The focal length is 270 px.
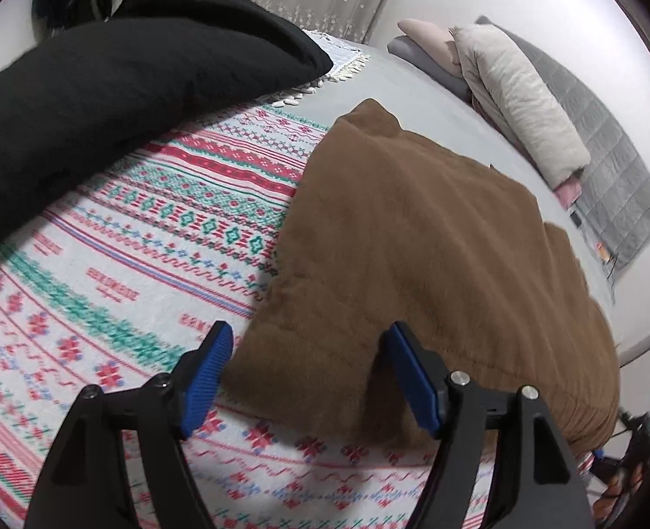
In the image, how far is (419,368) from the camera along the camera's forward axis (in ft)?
0.278

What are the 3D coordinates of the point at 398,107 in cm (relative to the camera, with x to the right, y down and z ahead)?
(16.0, -32.9, 48.0)

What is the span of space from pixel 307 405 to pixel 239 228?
12.0 cm

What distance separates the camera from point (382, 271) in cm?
13.8

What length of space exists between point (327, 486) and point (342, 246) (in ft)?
0.411

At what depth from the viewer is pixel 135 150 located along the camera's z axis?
0.565 ft

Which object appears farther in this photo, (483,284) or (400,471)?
(483,284)

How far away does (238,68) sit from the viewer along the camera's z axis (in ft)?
0.743

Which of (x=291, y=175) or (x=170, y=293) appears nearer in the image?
(x=170, y=293)

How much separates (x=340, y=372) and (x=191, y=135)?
0.768 ft

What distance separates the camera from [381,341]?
12.0 centimetres

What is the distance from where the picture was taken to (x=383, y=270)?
13.9cm

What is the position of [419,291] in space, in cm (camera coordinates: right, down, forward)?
(5.1, 1.4, 13.6)

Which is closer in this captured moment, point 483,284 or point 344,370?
point 344,370

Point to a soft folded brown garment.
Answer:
(429,262)

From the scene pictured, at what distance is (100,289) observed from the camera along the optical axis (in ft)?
0.368

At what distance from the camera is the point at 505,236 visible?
21.1 cm

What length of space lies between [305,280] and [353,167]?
94 mm
